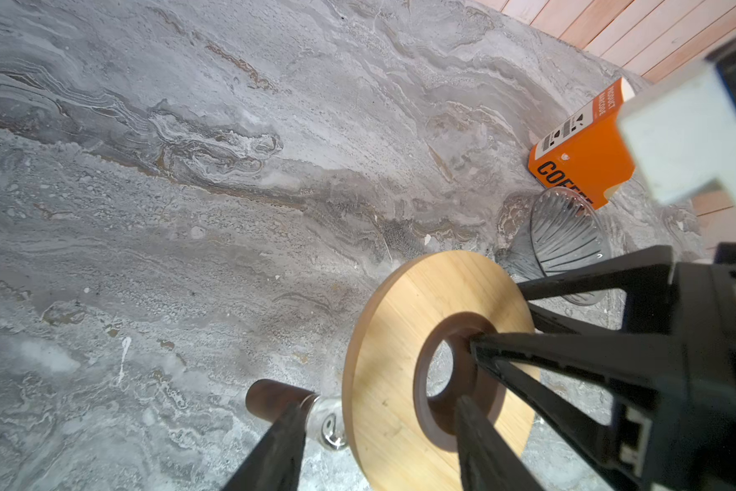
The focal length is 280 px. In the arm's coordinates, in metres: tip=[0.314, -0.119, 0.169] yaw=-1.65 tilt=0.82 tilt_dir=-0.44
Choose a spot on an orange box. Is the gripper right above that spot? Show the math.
Orange box: pixel (580, 158)
Spot straight below the gripper: (358, 405)
Gap right in the picture: about 0.309 m
Gap up in the picture: about 0.226 m
Picture right, in the arm's axes = (cos(yaw), sin(yaw)) = (cos(-1.65), sin(-1.65)) = (-0.079, -0.997)
Picture up, in the arm's axes = (-sin(yaw), cos(yaw)) = (0.997, -0.079)
Move = gap right * picture right + gap up * picture up = 0.309 * (-0.079, -0.997) + 0.226 * (0.997, -0.079) = (0.201, -0.326) m
New position = tip + move = (0.314, -0.119) + (0.201, -0.326) = (0.515, -0.445) m
Distance to move = sqrt(0.201^2 + (-0.326)^2) = 0.383 m
Lined up (within 0.02 m)? 0.383 >= 0.02, so no
